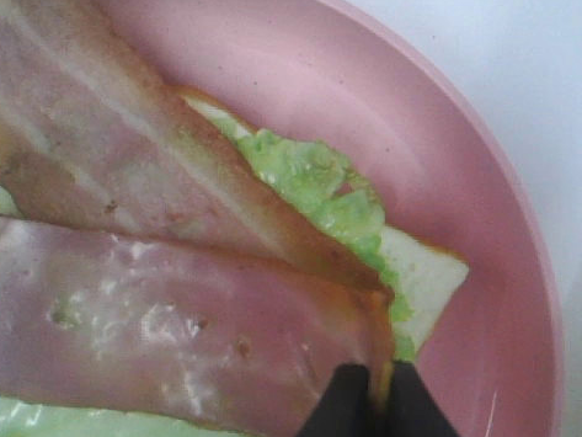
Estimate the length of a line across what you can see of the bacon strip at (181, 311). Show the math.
True span ≈ 3.8 cm
Endpoints: (164, 413), (192, 248)
Span in the image = √((192 - 164)² + (413 - 248)²) = 167 px
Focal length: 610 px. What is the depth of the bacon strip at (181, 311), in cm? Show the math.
Distance from the camera = focal length × true span / span in the image = 610 × 3.8 / 167 = 13.9 cm
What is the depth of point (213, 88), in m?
0.176
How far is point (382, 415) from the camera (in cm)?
11.1
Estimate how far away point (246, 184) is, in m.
0.153
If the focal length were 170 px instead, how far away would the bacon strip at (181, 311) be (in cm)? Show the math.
Distance from the camera = focal length × true span / span in the image = 170 × 3.8 / 167 = 3.9 cm
